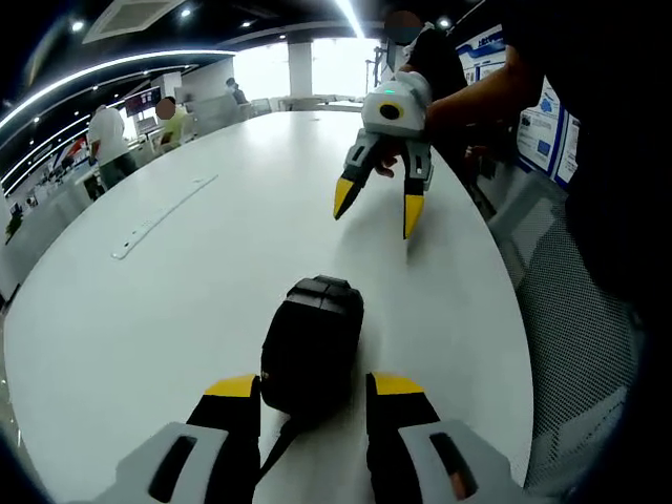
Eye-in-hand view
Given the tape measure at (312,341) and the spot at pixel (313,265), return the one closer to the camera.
tape measure at (312,341)
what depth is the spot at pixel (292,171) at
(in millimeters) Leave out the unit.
452
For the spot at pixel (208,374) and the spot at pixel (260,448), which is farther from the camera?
spot at pixel (208,374)
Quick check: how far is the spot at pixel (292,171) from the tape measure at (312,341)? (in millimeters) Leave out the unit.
433
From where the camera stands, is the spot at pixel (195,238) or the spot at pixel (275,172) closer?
spot at pixel (195,238)
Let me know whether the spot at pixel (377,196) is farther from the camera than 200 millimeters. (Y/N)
Y
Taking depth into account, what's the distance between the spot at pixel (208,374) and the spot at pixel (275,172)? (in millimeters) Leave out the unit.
419
